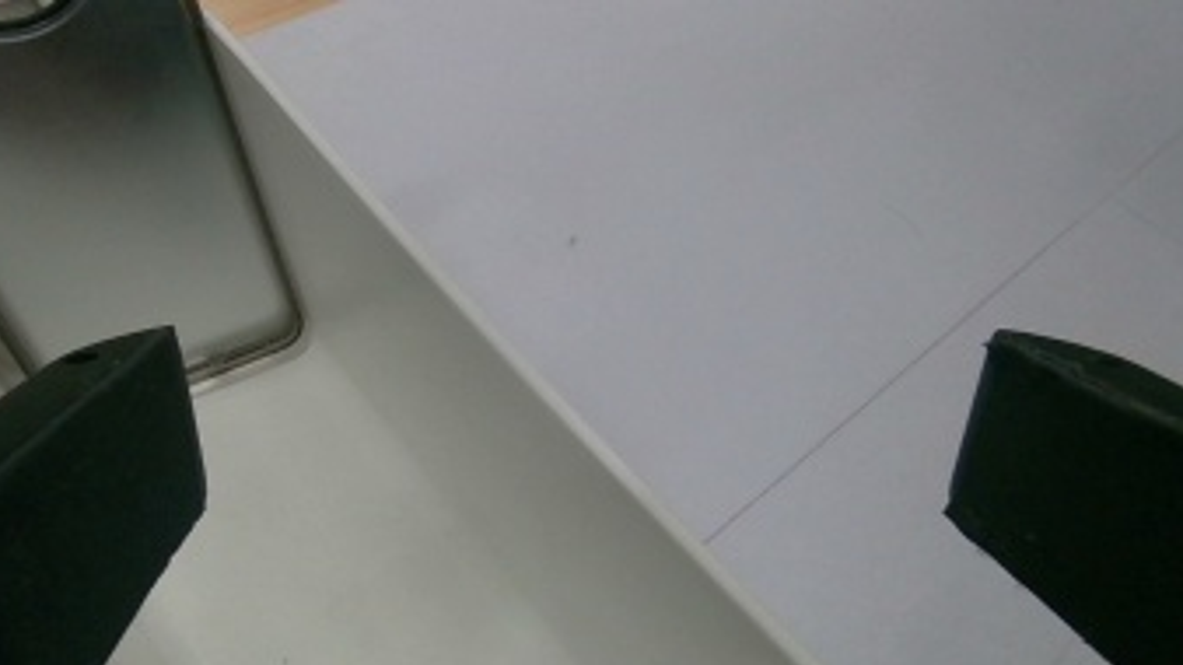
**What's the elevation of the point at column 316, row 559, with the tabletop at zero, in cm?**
0 centimetres

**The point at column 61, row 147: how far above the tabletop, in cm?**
7 centimetres

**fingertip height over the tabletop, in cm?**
12 centimetres

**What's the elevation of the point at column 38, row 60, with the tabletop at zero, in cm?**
9 centimetres

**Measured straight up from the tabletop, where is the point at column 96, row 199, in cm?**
6 centimetres

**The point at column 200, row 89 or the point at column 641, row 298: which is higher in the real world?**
the point at column 200, row 89

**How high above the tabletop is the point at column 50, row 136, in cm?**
8 centimetres

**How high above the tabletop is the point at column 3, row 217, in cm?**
6 centimetres

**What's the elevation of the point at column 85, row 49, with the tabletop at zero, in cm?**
9 centimetres

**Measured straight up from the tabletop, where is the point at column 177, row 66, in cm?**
8 centimetres

